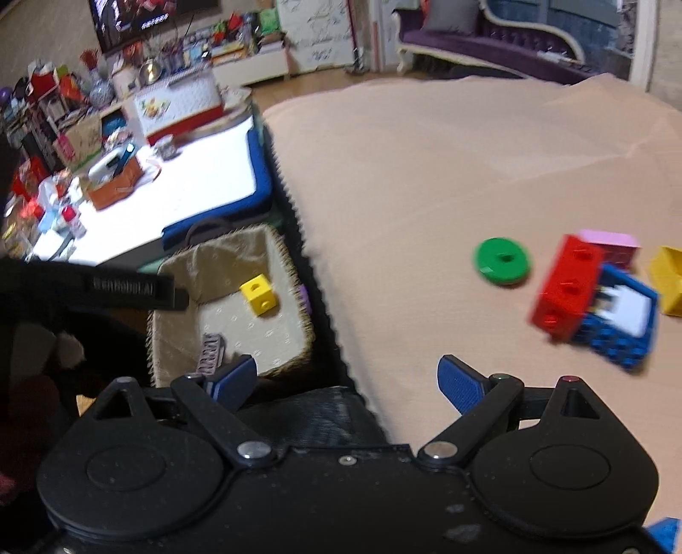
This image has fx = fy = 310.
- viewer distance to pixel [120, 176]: 59.8 cm
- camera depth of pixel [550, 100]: 57.9 cm
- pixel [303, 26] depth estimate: 206.4 cm
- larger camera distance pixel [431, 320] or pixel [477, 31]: Pixel [477, 31]
